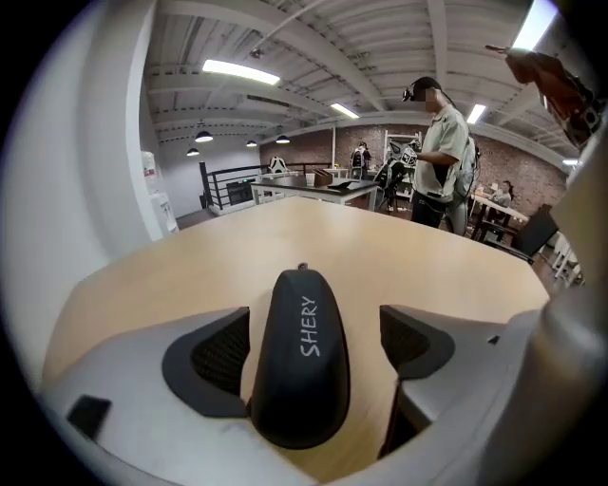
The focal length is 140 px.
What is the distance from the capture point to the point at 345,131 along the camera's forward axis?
13.362 ft

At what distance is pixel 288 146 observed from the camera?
17.386 feet

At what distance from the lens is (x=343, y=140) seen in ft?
13.91

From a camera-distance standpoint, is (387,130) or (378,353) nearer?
(378,353)

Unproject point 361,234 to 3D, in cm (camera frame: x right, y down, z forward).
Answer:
(14.0, -1.6, 35.0)

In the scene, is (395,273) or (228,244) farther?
(228,244)

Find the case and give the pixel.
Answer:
(302, 356)

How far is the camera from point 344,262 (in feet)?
0.86

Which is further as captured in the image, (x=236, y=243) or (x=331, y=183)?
(x=331, y=183)

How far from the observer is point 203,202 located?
12.293 ft

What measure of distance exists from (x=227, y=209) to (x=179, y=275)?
3.10 m

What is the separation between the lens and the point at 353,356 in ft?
0.41

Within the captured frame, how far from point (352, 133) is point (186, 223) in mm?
5489

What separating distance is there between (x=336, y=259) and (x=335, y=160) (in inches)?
210.42

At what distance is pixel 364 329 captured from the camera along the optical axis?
0.489 feet

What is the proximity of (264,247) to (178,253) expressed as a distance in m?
0.23

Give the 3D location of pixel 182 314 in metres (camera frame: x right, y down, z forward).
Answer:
(-0.180, 0.108, 0.157)

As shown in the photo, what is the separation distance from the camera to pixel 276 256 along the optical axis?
28.6 centimetres
